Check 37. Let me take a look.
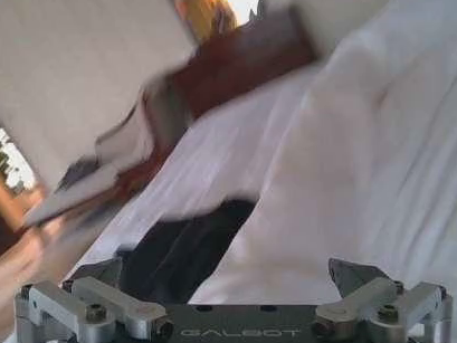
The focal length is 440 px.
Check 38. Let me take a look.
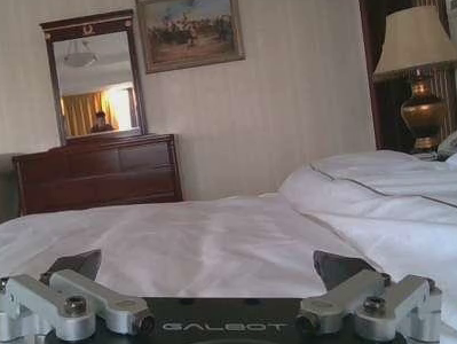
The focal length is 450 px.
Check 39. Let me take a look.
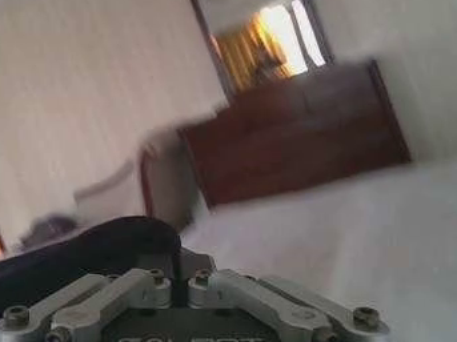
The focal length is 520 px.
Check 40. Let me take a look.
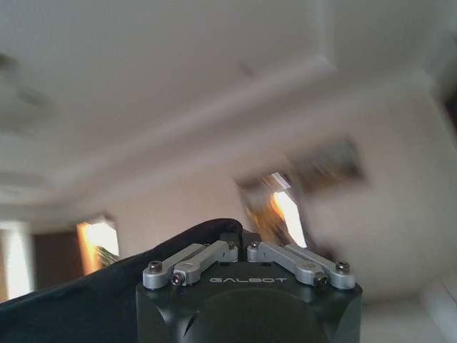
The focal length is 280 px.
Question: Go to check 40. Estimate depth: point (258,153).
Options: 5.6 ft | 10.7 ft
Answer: 10.7 ft

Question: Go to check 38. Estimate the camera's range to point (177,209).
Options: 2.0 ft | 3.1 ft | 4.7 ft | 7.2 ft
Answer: 4.7 ft

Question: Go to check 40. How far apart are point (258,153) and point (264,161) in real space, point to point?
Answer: 0.4 ft

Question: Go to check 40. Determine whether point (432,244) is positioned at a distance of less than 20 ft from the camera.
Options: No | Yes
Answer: Yes

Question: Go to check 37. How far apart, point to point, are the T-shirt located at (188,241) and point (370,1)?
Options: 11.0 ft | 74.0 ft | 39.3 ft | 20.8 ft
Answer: 11.0 ft

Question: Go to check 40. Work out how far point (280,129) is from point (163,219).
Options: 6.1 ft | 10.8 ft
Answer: 6.1 ft

